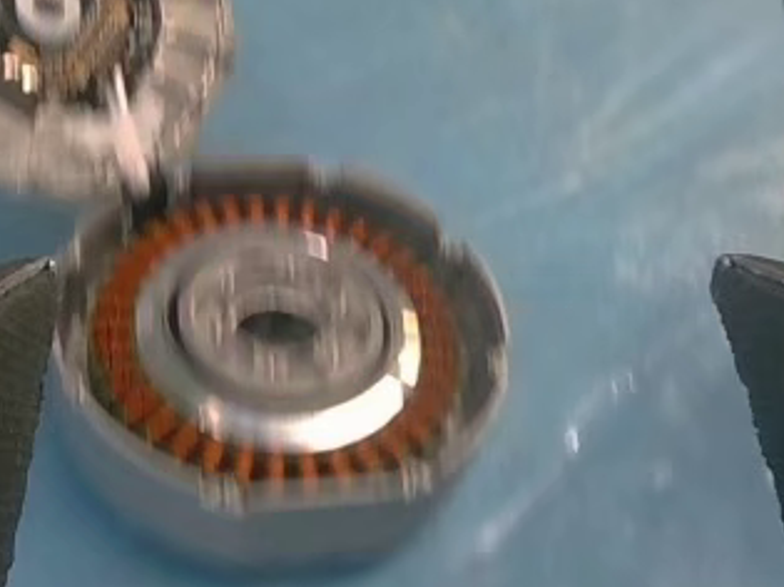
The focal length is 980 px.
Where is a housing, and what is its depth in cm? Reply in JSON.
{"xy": [280, 359], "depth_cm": 18.7}
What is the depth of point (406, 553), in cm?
19.4
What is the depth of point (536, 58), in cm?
33.8
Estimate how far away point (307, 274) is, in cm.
20.2
